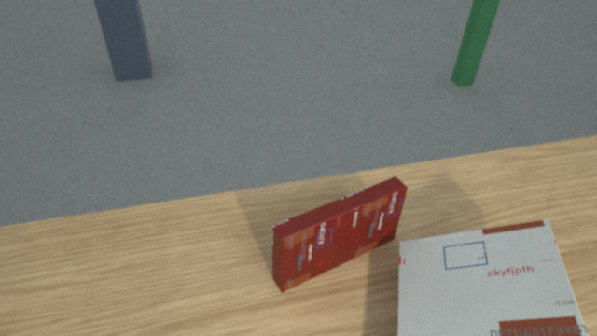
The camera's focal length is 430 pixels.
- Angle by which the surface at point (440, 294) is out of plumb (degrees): 63
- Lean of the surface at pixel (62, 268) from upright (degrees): 90
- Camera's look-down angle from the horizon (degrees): 40
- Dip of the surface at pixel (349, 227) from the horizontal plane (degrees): 90
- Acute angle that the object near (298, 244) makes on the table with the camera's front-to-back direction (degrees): 59
